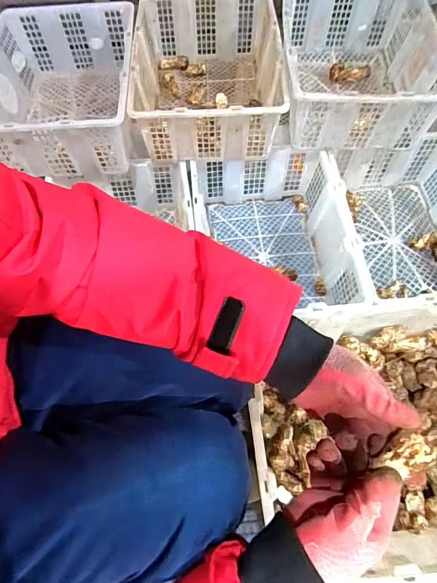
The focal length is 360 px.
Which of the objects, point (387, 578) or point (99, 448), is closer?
point (99, 448)

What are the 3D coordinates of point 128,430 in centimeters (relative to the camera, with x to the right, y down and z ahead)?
(-8.5, 13.2, 33.9)

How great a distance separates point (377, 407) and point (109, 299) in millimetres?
241

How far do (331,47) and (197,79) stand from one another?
394 millimetres

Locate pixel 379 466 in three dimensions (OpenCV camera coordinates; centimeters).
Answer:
(13.3, 14.6, 30.4)

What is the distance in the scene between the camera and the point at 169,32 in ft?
3.485

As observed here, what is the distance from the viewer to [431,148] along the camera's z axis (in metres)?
0.962

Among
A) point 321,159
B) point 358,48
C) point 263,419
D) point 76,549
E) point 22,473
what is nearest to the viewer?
point 76,549

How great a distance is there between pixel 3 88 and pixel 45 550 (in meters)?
1.173

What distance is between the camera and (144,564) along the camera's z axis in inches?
11.83

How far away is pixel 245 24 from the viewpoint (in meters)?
1.021

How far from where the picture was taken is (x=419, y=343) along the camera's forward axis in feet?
2.028

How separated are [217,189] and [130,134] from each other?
0.887 feet

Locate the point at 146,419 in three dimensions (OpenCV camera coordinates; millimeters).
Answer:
(-72, 127, 355)

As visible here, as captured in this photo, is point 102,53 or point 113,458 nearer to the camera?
point 113,458

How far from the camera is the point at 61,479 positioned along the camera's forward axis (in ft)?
1.014

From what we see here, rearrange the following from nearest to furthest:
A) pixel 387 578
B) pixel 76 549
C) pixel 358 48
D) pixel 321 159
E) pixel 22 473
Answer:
pixel 76 549 < pixel 22 473 < pixel 387 578 < pixel 321 159 < pixel 358 48

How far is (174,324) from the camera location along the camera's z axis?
0.312 metres

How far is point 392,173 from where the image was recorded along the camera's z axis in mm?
1030

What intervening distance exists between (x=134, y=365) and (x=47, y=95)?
1058 millimetres

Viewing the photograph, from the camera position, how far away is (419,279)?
3.000 feet

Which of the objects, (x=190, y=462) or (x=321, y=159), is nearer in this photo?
(x=190, y=462)

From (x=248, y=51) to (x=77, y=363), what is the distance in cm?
107.7
